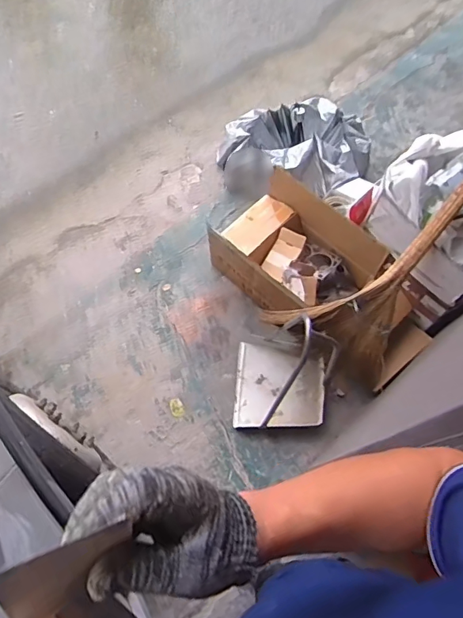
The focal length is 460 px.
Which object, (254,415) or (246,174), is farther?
(246,174)

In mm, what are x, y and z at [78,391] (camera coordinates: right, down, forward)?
(-544, 293, 1636)

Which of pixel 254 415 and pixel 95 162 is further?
pixel 95 162

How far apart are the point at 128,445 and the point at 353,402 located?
79.4 centimetres

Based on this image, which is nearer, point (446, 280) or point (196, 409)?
point (446, 280)

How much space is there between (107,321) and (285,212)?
34.21 inches

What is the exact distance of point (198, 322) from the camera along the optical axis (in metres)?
1.814

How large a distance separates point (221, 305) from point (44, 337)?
692 mm

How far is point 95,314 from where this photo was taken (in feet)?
5.923

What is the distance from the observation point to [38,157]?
2.336 m

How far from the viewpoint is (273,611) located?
1.658 feet

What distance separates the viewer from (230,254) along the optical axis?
5.632ft

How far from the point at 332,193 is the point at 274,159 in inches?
11.84

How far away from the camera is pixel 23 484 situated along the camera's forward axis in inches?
26.72

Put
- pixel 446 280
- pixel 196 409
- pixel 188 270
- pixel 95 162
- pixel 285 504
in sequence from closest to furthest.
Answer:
pixel 285 504 → pixel 446 280 → pixel 196 409 → pixel 188 270 → pixel 95 162

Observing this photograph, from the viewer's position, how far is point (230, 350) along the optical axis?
175.6 cm

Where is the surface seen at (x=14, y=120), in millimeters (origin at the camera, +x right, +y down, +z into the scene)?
(-1134, -983, 2408)

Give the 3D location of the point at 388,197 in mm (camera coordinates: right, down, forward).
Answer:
(541, -384, 1593)

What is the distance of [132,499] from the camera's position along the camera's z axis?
10.54 inches

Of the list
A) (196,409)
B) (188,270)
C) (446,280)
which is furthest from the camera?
(188,270)

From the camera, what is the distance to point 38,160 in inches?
91.52

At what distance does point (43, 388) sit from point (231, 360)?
2.223ft

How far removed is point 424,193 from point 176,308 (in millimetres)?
982
